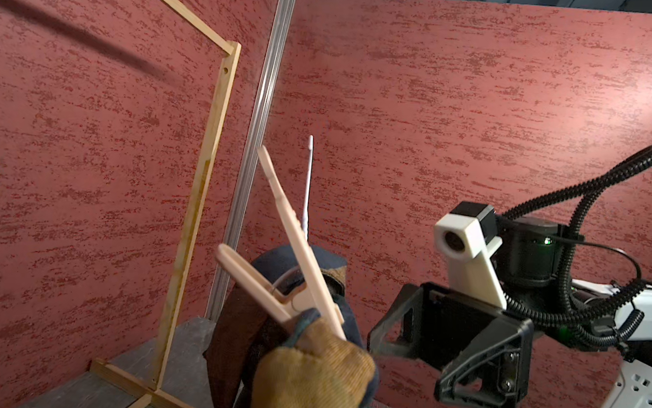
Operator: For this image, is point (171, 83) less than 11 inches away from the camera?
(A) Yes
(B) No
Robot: (B) No
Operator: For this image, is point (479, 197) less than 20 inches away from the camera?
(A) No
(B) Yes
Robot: (A) No
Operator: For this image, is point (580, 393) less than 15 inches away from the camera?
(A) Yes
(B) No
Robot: (B) No
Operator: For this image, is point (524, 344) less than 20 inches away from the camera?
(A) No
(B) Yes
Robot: (B) Yes
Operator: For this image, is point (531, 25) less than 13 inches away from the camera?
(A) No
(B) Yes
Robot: (A) No
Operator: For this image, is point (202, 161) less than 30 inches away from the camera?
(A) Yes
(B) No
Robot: (A) Yes
